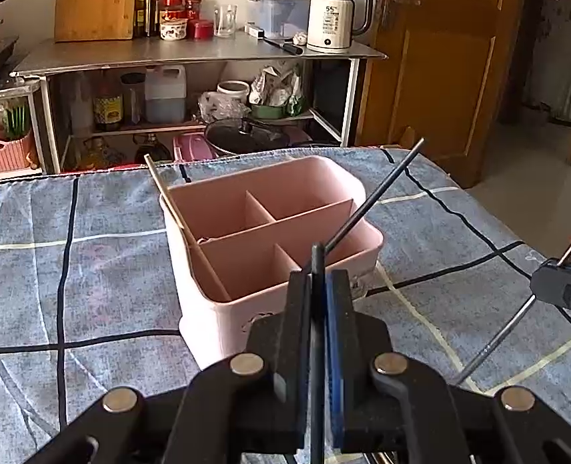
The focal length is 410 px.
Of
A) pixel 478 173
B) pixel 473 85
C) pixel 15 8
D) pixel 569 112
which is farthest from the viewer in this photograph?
pixel 569 112

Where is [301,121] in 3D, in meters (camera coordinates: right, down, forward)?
(0.063, -0.455, 1.657)

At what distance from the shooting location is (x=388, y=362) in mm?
76

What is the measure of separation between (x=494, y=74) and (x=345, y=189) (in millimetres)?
1748

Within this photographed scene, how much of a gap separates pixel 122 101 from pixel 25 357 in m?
1.29

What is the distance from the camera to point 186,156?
4.722ft

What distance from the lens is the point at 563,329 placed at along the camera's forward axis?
1.182 feet

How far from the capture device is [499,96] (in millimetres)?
1756

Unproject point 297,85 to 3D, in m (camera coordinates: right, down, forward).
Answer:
(0.045, -0.580, 1.555)

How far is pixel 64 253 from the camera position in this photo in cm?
41.6

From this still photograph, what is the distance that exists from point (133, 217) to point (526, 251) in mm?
497

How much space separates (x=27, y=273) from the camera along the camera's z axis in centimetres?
38.4

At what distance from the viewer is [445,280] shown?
1.412ft

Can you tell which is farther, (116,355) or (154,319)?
(154,319)

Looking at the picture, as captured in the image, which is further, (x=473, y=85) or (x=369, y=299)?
(x=473, y=85)

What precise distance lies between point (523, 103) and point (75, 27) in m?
3.40

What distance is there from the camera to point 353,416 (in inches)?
2.64

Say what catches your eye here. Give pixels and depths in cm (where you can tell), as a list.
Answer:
- pink divided basket (215, 299)
- wooden chopstick (163, 189)
- blue checked tablecloth (9, 299): 34.8 cm
- thin metal chopstick (505, 332)
- black chopstick (315, 452)
- kettle (339, 15): 115.2 cm
